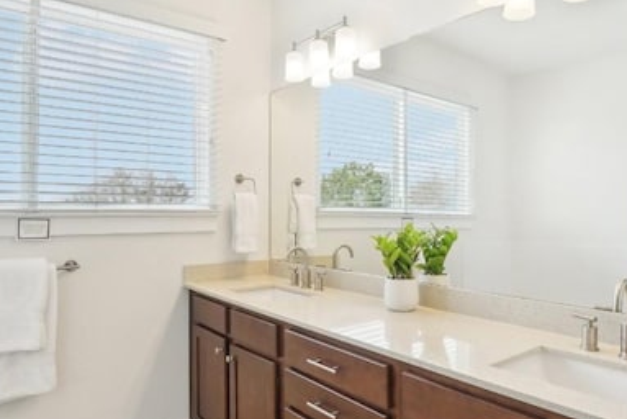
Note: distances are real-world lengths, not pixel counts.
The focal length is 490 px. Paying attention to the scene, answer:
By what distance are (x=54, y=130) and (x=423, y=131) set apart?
1720 mm

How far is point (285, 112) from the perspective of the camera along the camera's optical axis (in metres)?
2.94

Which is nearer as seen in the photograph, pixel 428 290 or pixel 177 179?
pixel 428 290

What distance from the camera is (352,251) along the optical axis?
2568 millimetres

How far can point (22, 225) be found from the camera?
2.21 meters

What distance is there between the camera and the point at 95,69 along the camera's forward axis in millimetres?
2437

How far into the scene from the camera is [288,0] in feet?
9.46

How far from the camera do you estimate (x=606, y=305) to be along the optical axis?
4.98 ft

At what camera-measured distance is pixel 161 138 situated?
2.62m

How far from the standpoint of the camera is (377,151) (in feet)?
8.24

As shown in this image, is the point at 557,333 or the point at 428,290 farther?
the point at 428,290

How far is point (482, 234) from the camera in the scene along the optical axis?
6.37ft

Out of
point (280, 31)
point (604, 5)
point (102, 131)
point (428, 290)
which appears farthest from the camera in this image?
point (280, 31)

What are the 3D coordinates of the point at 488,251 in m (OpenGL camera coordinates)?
(0.70, -0.17, -1.90)

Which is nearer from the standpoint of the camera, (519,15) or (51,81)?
(519,15)

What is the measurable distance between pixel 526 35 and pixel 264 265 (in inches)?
75.0

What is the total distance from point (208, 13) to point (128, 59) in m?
0.54

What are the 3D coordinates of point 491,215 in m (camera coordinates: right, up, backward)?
(0.71, -0.02, -1.91)

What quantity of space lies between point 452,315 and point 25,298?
70.8 inches

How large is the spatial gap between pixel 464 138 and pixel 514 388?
3.85ft

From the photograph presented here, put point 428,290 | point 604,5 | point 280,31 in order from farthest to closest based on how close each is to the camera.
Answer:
point 280,31 > point 428,290 > point 604,5

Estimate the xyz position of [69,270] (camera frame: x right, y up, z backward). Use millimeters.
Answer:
(-1151, -292, -2334)

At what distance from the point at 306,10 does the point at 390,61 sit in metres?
0.72
